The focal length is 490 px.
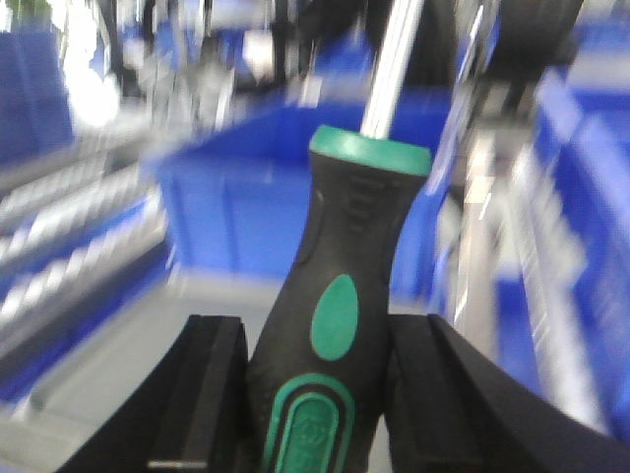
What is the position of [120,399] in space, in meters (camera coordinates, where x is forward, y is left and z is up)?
(0.443, 0.176, -0.161)

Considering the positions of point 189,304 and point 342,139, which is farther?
point 189,304

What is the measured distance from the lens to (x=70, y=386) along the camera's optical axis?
1.507 feet

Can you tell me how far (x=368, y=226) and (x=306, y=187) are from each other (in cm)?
42.3

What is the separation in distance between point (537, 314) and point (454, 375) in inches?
19.28

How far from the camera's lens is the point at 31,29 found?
1.142m

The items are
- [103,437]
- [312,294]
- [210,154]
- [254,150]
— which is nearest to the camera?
[103,437]

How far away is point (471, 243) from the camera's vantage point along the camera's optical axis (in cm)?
62.1

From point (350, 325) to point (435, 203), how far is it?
1.338 ft

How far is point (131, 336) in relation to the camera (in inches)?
20.54

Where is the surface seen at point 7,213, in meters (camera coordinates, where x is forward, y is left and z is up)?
(0.909, 0.572, 0.017)

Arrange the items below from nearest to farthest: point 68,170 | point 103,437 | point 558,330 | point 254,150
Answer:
1. point 103,437
2. point 558,330
3. point 254,150
4. point 68,170

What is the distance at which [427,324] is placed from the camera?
0.110m

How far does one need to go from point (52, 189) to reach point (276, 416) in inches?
41.37

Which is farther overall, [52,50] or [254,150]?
[52,50]

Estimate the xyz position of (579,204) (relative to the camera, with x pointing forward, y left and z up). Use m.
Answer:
(0.645, -0.350, 0.024)

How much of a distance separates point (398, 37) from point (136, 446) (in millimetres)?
121

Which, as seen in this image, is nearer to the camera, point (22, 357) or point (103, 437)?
point (103, 437)

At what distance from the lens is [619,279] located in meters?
0.457

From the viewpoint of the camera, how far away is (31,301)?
563mm

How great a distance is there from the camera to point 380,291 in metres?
0.106

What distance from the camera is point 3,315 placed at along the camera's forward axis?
57.1 centimetres

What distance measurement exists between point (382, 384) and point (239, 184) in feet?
1.527
